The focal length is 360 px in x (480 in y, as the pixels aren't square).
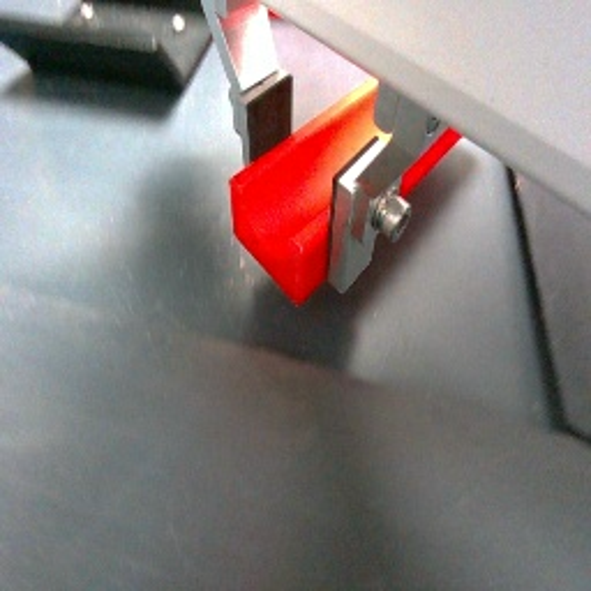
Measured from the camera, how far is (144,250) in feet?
0.57

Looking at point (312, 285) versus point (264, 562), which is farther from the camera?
point (312, 285)

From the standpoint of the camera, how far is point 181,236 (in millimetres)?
179

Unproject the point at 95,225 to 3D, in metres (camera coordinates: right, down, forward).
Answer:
(-0.099, -0.027, 0.183)

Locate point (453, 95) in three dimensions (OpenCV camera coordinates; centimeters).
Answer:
(3.0, -2.7, 6.4)

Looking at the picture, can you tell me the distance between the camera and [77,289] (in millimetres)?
164

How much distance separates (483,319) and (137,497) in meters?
0.15

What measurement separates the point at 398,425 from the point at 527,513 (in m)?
0.03

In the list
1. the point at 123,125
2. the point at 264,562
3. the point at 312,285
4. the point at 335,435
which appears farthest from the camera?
the point at 123,125

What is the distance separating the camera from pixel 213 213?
0.19 meters

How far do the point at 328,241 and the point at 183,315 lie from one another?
6.9 centimetres

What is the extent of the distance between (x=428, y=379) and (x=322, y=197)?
69 millimetres

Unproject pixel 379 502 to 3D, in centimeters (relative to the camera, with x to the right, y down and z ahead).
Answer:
(1.8, 3.1, 7.1)

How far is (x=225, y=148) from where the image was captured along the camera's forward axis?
0.21m

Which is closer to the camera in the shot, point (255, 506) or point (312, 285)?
point (255, 506)

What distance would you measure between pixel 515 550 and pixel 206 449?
0.06 metres

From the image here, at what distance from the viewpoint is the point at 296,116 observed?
0.23 metres

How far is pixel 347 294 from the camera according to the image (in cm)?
16.3

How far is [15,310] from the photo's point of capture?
0.419ft

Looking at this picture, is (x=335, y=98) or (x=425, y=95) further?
(x=335, y=98)

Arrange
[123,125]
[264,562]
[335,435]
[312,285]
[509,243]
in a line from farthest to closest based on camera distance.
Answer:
[123,125]
[509,243]
[312,285]
[335,435]
[264,562]

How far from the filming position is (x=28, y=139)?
0.22m

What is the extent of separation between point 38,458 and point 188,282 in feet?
0.34
